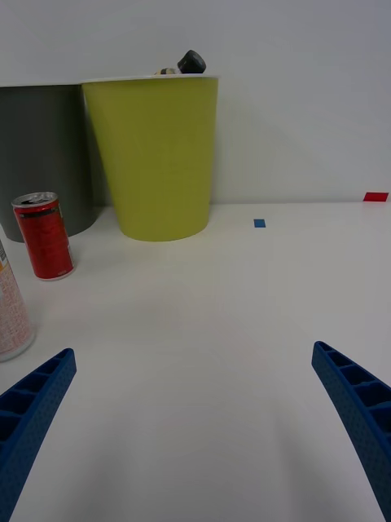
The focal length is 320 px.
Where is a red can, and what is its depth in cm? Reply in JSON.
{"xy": [42, 236], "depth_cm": 39.0}
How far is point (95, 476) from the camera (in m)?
0.208
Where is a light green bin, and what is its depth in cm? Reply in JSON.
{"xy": [155, 155], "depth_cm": 43.8}
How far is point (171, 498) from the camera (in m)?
0.195
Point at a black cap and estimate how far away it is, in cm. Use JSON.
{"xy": [191, 61], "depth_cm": 39.6}
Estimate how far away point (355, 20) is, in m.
0.498
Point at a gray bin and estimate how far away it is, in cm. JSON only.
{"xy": [41, 155], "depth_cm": 45.6}
